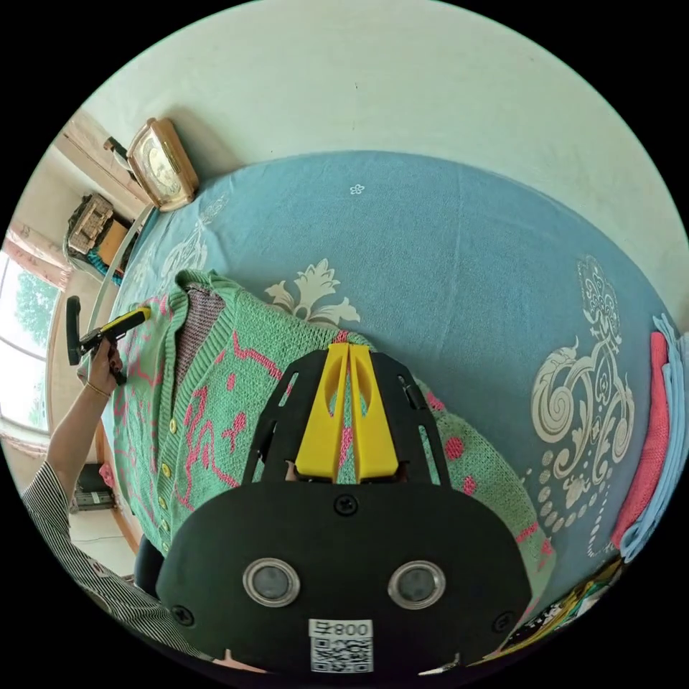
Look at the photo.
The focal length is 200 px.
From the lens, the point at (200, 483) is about 8.1 inches away.
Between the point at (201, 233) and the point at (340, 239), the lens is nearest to the point at (340, 239).
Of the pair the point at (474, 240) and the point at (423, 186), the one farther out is the point at (423, 186).
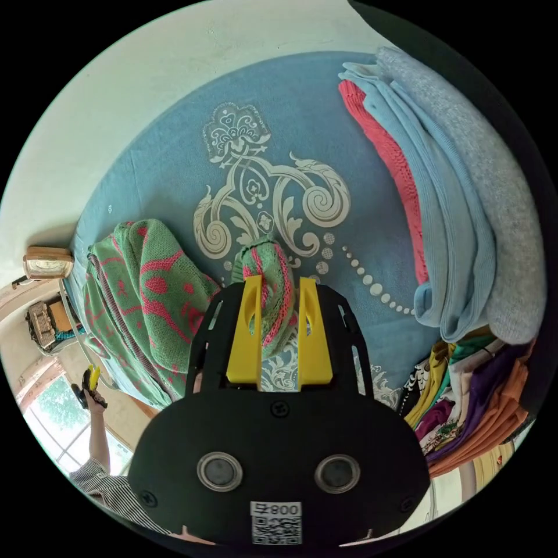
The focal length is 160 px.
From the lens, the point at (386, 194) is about 7.1 inches away.
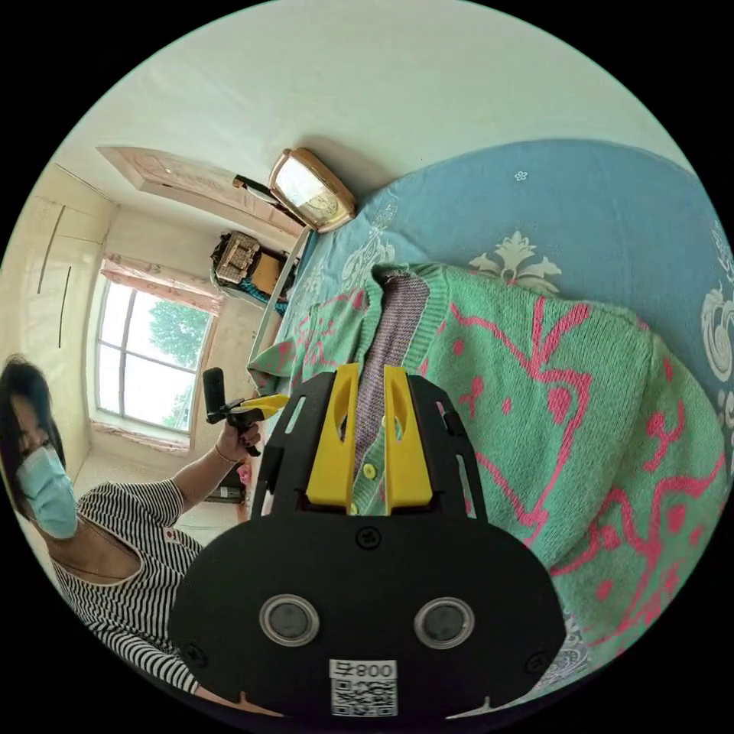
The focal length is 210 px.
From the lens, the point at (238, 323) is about 115.5 inches away.
